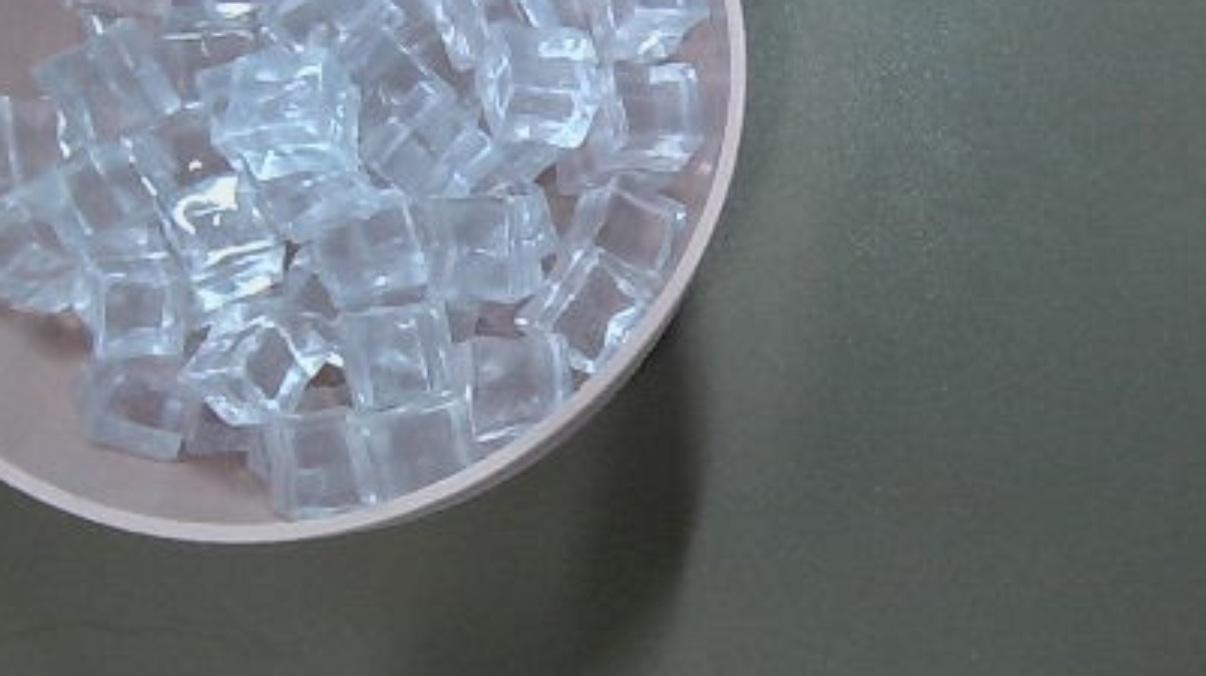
**Question:** How wide is the ice at pixel (536,76) from the gripper's point of view?
**Answer:** 3.0 centimeters

